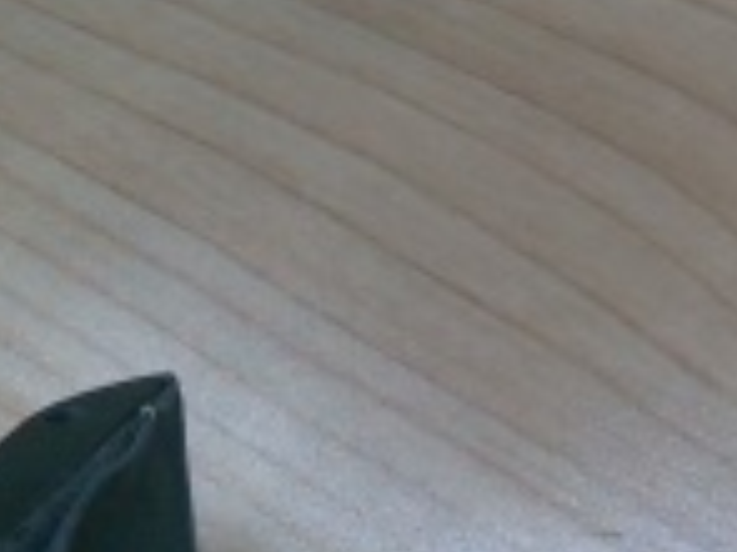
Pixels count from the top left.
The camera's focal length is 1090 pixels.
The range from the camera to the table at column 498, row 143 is 13 cm.
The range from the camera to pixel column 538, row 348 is 11 cm.
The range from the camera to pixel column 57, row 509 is 7 cm.
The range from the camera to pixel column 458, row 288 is 12 cm.
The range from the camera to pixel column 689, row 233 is 12 cm.
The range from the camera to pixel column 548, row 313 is 11 cm.
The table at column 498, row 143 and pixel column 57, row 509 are 7 cm apart.
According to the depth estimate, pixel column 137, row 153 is 13 cm from the camera.
